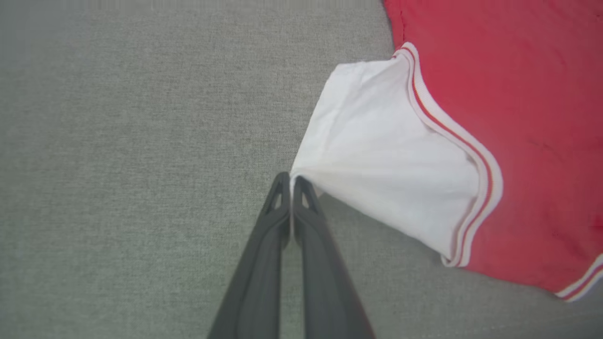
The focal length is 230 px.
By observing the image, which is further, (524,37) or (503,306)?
(524,37)

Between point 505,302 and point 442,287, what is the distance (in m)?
0.04

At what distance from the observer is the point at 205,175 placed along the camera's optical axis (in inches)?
5.55

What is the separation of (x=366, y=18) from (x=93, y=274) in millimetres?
271

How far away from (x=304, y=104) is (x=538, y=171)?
0.16 m

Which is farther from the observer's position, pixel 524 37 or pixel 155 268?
pixel 524 37

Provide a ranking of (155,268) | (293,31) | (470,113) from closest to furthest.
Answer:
(155,268) < (470,113) < (293,31)

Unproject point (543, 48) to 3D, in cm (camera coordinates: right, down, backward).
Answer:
(21.5, -10.0, -18.8)

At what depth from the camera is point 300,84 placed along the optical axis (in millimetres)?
168

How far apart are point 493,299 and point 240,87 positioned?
20.9cm

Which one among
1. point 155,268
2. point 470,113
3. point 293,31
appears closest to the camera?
point 155,268

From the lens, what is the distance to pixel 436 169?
0.444 ft

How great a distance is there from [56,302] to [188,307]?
7.4 cm

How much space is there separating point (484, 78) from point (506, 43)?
0.06 meters

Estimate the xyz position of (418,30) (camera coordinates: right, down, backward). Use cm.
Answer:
(10.1, -11.2, -19.2)

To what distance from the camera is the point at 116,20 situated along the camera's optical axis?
0.19 meters

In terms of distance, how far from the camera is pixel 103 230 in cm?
12.9

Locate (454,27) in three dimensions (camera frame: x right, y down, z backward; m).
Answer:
(0.138, -0.120, -0.198)

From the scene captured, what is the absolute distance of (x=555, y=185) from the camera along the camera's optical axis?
14.0 centimetres

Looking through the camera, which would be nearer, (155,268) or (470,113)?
(155,268)

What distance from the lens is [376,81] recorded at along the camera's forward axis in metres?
0.16

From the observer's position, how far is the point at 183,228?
13.2 centimetres

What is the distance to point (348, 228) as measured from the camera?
136 mm
